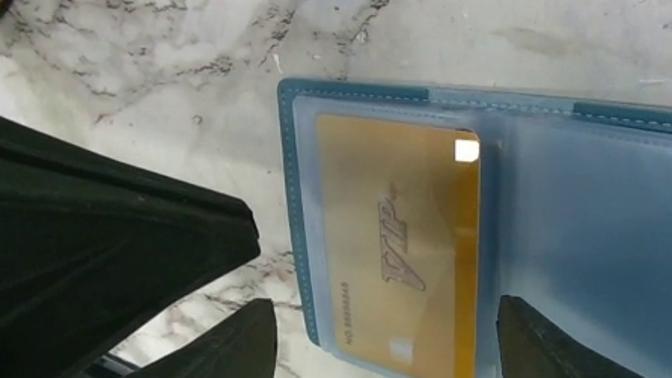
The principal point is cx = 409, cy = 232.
Assuming the axes x right, y down, z forward, what is the location of the gold credit card in mm relative to the camera? Answer: -3, -14, 171
